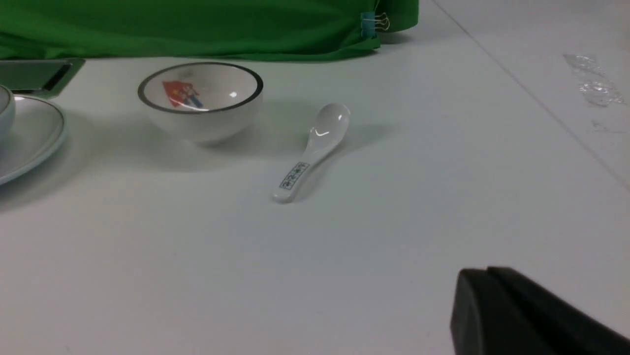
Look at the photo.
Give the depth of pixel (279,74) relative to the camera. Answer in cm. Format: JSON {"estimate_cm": 57.4}
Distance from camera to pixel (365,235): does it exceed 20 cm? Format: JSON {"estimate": true}
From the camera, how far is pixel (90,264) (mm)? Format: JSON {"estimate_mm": 309}
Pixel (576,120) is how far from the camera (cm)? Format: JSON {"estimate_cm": 48.9}
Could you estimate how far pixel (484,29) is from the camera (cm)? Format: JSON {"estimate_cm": 73.8}
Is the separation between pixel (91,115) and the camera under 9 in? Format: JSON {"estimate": false}
